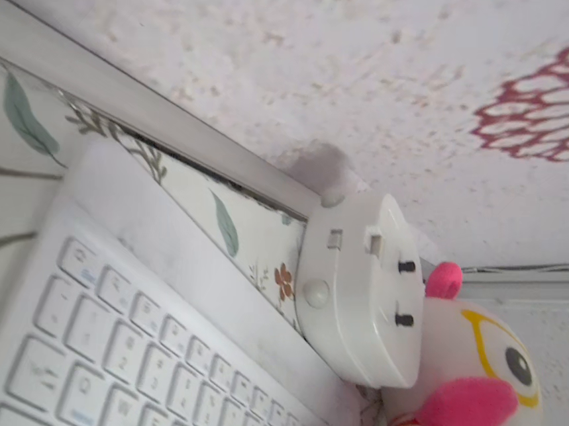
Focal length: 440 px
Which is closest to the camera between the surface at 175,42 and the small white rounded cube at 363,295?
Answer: The surface at 175,42
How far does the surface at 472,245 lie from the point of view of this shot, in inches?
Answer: 19.3 in
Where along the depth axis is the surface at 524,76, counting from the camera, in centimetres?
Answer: 22.7 cm
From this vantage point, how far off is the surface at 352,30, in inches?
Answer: 7.0 in
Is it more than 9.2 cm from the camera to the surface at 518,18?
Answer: Yes
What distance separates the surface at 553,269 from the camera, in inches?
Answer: 26.0 in
